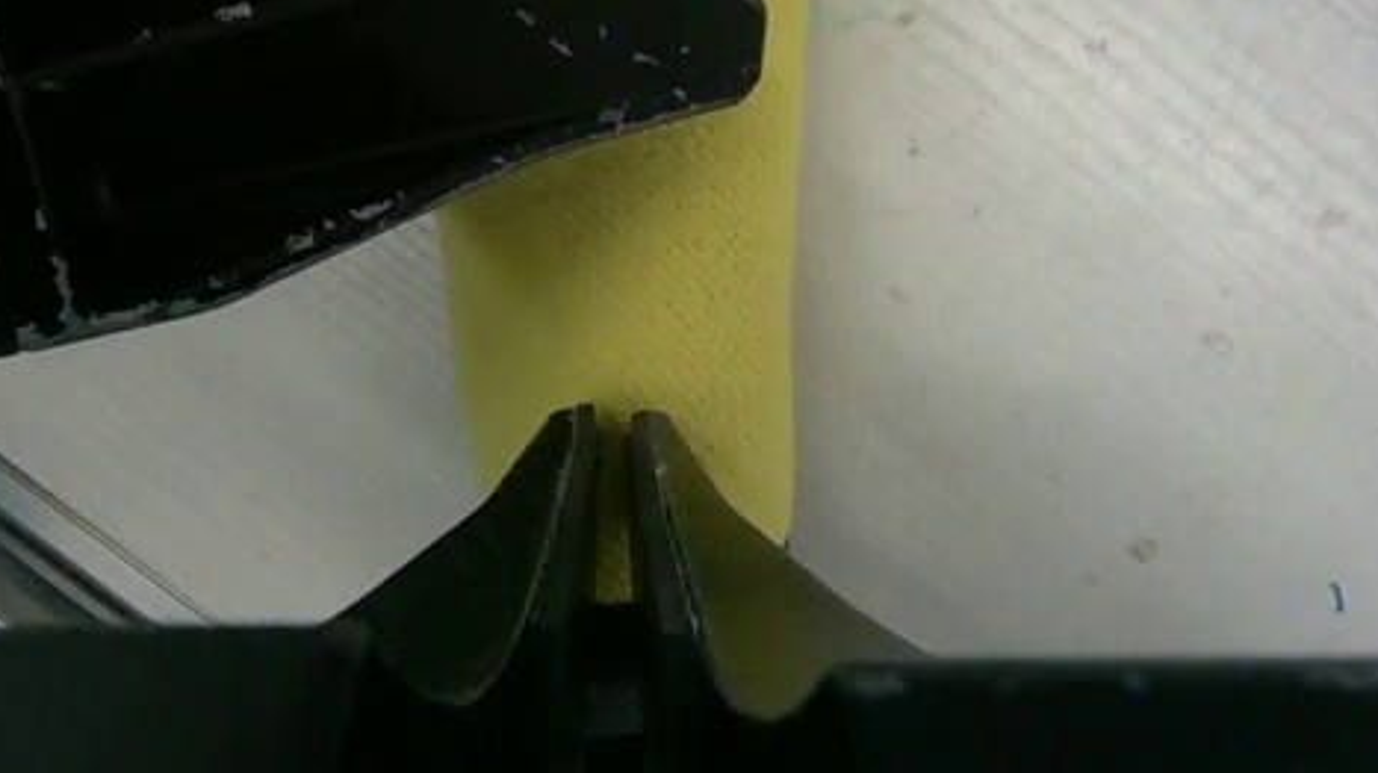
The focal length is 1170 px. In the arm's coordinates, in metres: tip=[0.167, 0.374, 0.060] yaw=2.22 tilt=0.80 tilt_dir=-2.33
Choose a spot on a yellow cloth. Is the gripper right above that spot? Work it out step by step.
Yellow cloth: at (618, 272)
Going straight down, the gripper lands at: (609, 438)
Offset right in the picture ≈ 0.000 m
Offset up in the picture ≈ 0.021 m
Picture right, in the arm's axes = (cos(yaw), sin(yaw)) = (cos(2.22), sin(2.22)) = (-0.605, 0.797)
Picture up, in the arm's axes = (-sin(yaw), cos(yaw)) = (-0.797, -0.605)
Move = offset right × picture right + offset up × picture up = 0.000 × (-0.605, 0.797) + 0.021 × (-0.797, -0.605) = (-0.017, -0.013) m
New position = tip + move = (0.167, 0.374) + (-0.017, -0.013) = (0.150, 0.361) m
Length of the move = √((-0.017)² + (-0.013)²) = 0.021 m
Lined up (within 0.02 m)? 0.021 ≥ 0.02, so no
